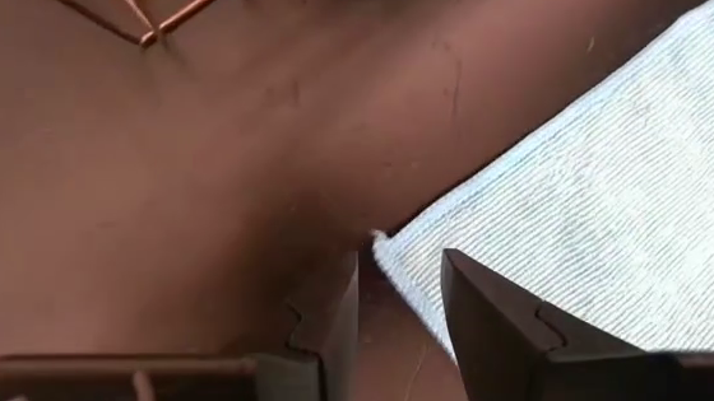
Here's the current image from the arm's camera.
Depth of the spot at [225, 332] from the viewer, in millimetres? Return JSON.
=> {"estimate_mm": 123}
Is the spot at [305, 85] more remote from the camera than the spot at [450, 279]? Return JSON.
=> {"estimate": true}
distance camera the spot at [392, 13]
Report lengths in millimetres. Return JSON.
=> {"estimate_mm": 132}
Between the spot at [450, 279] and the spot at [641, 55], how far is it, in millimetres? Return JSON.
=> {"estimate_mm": 121}
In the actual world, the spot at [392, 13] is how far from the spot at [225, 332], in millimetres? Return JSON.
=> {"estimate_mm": 112}
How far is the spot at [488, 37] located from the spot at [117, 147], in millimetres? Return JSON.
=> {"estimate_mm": 121}
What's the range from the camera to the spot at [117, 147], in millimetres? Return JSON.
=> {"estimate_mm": 118}
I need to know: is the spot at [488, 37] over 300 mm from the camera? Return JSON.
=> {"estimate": false}
